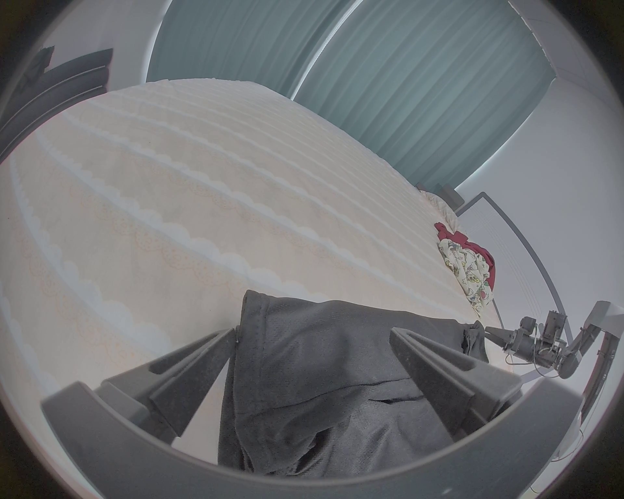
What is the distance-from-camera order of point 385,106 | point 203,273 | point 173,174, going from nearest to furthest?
1. point 203,273
2. point 173,174
3. point 385,106

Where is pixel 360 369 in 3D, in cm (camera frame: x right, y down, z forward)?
(4.3, 10.6, 12.7)

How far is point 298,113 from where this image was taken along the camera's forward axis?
645 millimetres

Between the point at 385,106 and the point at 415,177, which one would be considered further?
the point at 415,177

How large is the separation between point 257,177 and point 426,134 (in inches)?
65.59

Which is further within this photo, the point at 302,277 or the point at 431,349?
the point at 302,277

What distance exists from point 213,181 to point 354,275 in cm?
20.3

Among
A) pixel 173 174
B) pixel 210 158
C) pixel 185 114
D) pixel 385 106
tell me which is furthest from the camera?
pixel 385 106

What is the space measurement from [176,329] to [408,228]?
1.663 feet

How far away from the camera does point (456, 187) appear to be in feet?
4.775

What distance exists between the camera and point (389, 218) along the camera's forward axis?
39.0cm

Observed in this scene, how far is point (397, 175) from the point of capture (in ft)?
3.254

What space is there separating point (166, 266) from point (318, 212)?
0.192 m

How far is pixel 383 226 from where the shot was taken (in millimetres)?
338

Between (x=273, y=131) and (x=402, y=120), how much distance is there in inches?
53.48

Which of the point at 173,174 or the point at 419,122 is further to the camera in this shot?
the point at 419,122

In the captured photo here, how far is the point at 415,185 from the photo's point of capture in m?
1.528

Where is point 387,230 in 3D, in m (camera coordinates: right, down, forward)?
(0.160, -0.040, 0.337)

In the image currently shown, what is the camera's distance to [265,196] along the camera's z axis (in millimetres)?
202

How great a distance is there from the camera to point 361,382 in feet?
0.394

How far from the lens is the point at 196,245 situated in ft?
0.403

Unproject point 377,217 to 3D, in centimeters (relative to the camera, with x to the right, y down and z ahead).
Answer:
(14.4, -7.0, 35.0)

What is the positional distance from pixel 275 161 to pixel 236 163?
76mm
